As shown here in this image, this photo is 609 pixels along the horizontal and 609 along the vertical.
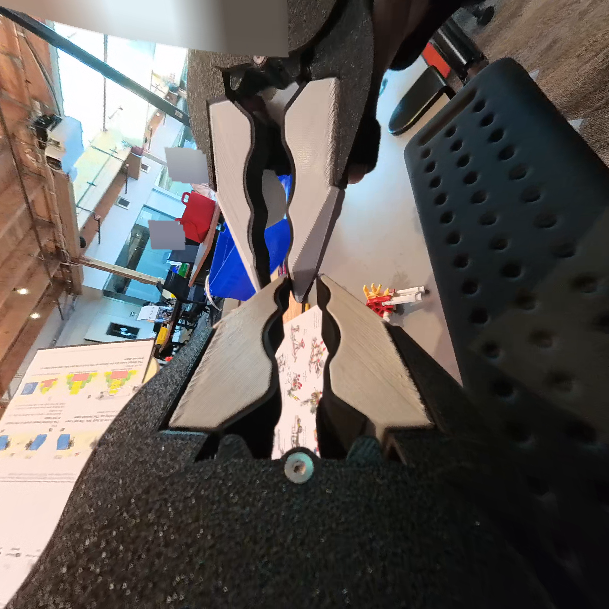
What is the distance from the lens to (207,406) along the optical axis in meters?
0.067

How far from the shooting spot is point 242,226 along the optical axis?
0.139 metres

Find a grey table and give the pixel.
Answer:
[379,214]

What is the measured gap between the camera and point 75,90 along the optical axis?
4045 millimetres

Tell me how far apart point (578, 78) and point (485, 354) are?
132.6 centimetres

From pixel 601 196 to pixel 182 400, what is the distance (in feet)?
0.690

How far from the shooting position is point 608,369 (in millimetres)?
111

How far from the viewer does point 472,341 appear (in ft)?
0.526

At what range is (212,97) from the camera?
126 mm

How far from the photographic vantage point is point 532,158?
6.42 inches

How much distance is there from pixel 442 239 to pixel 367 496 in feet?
0.655

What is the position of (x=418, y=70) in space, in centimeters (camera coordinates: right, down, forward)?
(14.5, -29.8, 32.5)

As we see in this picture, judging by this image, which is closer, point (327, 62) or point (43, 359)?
point (327, 62)

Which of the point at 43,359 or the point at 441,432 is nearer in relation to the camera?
the point at 441,432

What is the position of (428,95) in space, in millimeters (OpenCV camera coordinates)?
(140, -235, 287)

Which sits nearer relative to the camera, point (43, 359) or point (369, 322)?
point (369, 322)

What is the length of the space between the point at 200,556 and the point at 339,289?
0.314ft

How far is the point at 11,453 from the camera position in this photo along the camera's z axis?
0.443 meters
